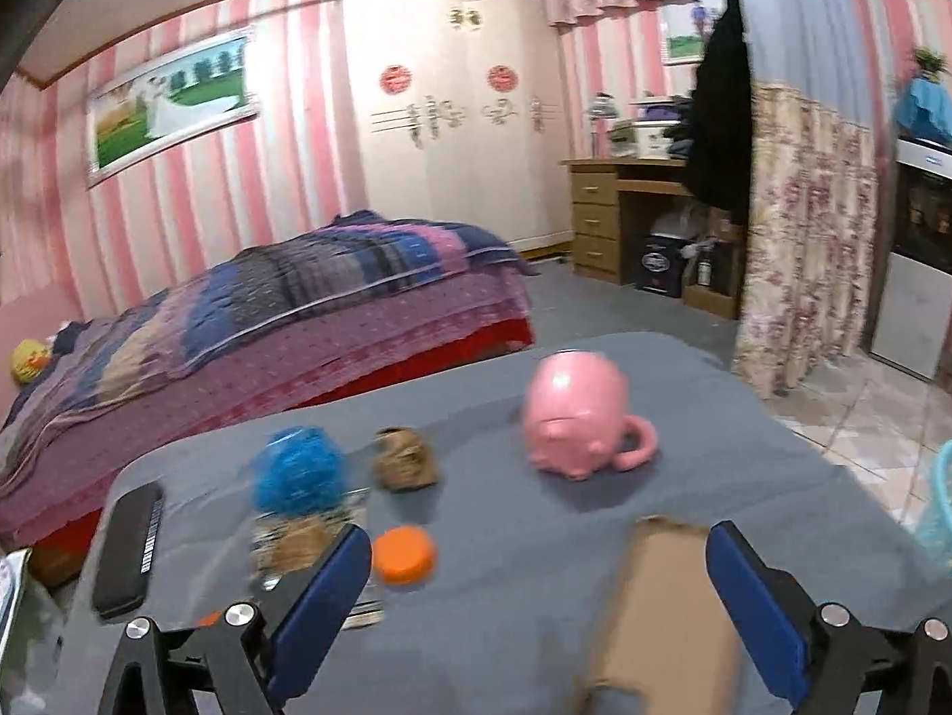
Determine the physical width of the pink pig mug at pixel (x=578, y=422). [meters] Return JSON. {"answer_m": 0.078}
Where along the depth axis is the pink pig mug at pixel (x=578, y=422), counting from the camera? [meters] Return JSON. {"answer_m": 0.278}
